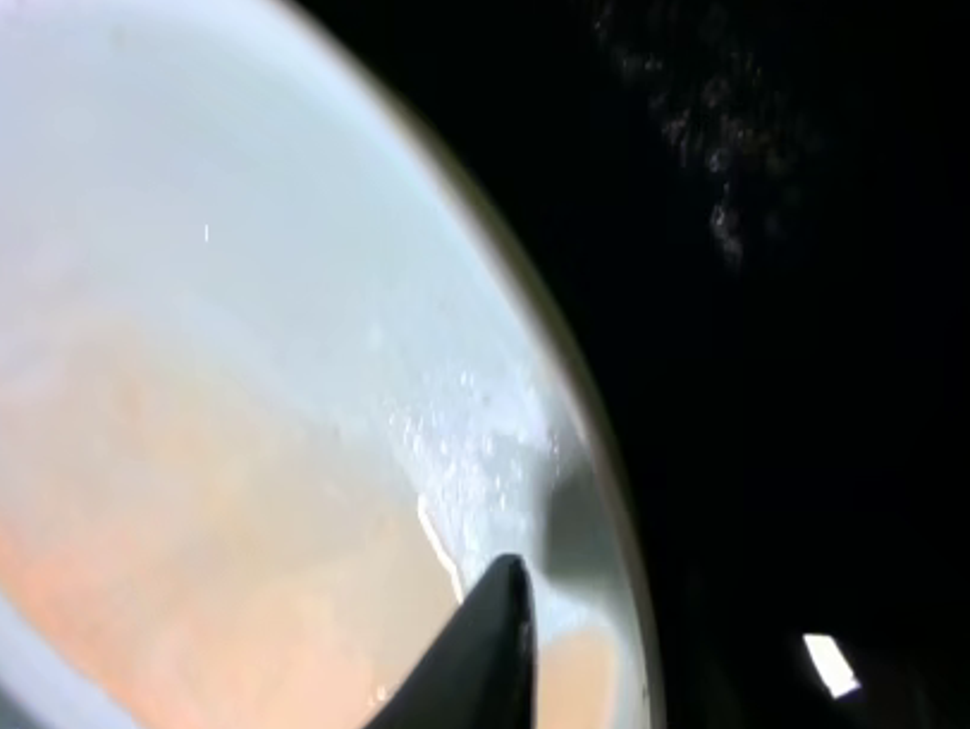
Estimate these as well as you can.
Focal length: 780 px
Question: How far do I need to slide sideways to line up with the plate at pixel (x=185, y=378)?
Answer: Left: 64 millimeters

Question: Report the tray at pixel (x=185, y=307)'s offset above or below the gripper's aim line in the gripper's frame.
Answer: Up: 24 millimeters

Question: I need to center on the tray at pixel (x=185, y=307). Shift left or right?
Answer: Left

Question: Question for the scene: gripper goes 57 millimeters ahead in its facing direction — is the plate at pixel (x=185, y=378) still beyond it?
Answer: No

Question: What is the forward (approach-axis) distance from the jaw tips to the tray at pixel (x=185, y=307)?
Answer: 38 millimeters

